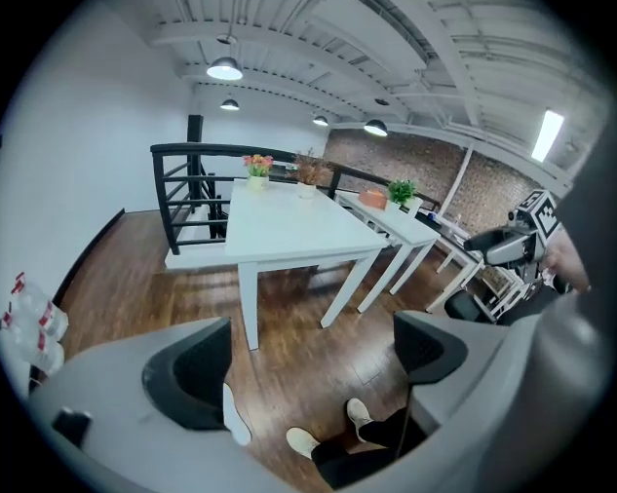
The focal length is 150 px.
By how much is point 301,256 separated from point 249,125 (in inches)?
225.95

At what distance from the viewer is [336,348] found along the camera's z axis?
91.7cm

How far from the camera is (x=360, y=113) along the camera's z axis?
4.31m

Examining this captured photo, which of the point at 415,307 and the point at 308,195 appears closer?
the point at 308,195

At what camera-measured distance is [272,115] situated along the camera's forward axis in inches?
158.80

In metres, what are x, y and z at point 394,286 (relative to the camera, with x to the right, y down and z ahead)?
(0.963, 0.461, 1.487)

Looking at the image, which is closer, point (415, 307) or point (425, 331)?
point (425, 331)

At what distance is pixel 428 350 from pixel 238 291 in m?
1.29

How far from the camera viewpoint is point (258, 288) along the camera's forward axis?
1.21 metres

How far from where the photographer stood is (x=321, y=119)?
4.31 meters

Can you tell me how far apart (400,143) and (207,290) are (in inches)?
235.41

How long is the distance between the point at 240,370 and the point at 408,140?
20.005 feet

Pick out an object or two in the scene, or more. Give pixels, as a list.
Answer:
- slipper (235,422)

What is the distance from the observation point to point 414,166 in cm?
356.5

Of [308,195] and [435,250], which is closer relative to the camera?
[308,195]

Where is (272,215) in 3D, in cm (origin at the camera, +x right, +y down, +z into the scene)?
(-14.5, -12.3, 57.5)

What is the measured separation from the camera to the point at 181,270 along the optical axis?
111.1 centimetres

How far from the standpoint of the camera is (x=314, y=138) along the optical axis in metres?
5.35
